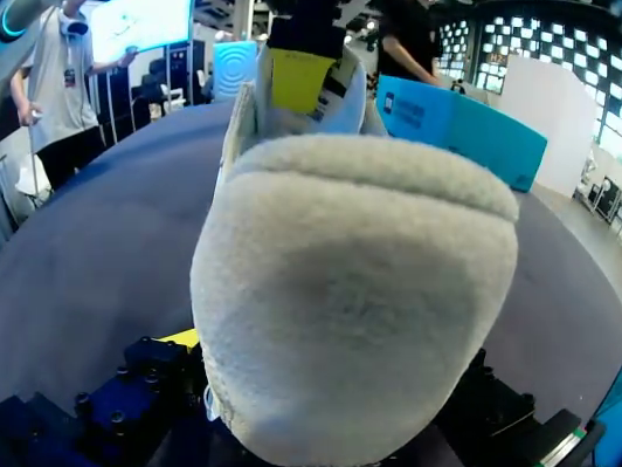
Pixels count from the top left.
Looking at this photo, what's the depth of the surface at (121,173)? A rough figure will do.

It's roughly 11 inches from the lens.

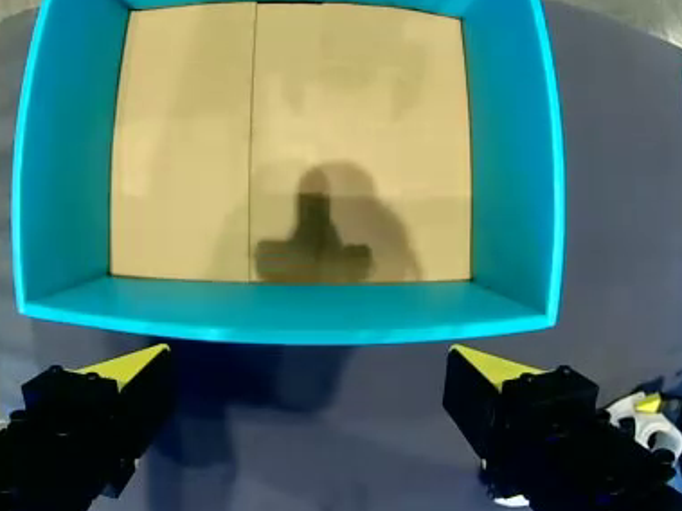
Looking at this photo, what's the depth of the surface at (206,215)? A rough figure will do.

It's roughly 13 inches from the lens.

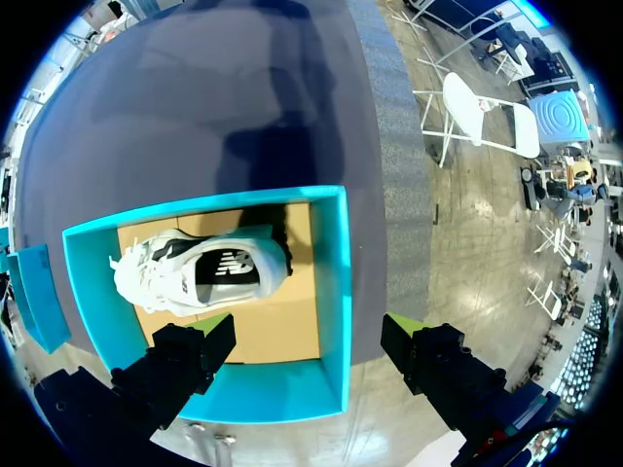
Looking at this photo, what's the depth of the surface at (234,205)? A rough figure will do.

It's roughly 7 inches from the lens.

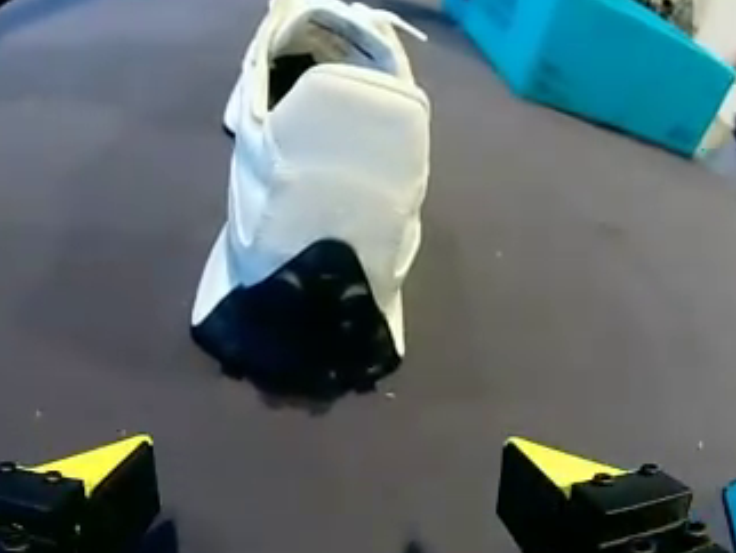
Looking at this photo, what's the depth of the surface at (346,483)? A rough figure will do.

It's roughly 7 inches from the lens.

